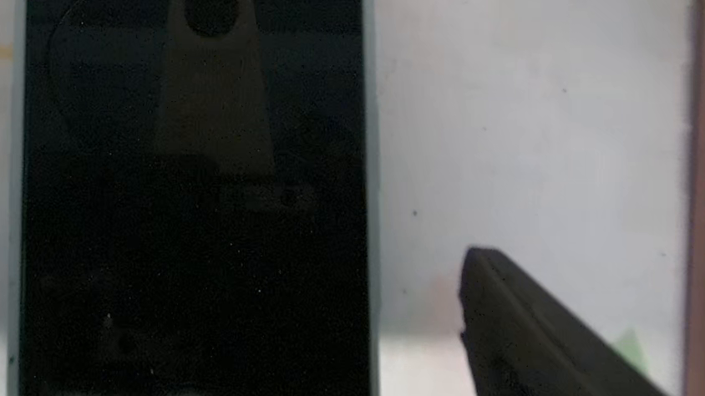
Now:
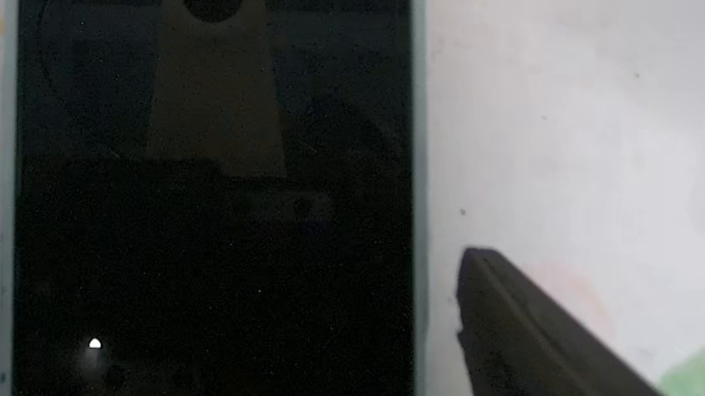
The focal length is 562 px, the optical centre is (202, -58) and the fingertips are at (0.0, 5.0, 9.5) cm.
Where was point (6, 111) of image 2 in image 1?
[14, 126]
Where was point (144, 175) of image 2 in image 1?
[146, 173]
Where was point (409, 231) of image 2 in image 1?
[365, 227]
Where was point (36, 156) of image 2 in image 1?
[43, 162]
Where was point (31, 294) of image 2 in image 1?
[36, 286]
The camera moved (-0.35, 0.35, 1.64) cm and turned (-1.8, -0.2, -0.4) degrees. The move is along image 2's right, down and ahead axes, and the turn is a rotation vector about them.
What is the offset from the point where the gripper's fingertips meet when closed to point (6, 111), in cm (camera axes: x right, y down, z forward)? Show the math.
In image 1: (14, 126)
Lens distortion: small
Without the rotation = (14, 126) rotated by (1.8, 0.2, 0.4) degrees = (17, 105)
Parallax in x = 17 − 6 = 11 px
Pixels from centre = 17 − 202 = -185 px
Depth = (focal length × move right − pixels from centre × move ahead) ÷ parallax = (562 × (-0.35) − (-185) × 1.64) ÷ 11 = (-196.7 − (-303.4)) ÷ 11 = 106.7 ÷ 11 = 9.7 cm
Right of the camera ≈ -3.4 cm
Down from the camera ≈ 2.7 cm
From the fingertips = (right, down, depth) − fingertips = (-3.4, 2.7, 9.7) − (0.0, 5.0, 9.5) = (-3.4, -2.3, 0.2) cm
If I closed now, would that point be between the fingertips? no
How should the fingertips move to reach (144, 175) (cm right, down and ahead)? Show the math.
In image 1: (146, 173)
Lens distortion: small, but non-square pixels can throw off triangulation
Depth by eye ≈ 9.8 cm
Right of the camera ≈ -1.0 cm
Down from the camera ≈ 3.8 cm
From the fingertips = (right, down, depth) − fingertips = (-1.0, 3.8, 9.8) − (0.0, 5.0, 9.5) = (-1.0, -1.2, 0.3) cm
If I closed now, would that point be between the fingertips? maybe
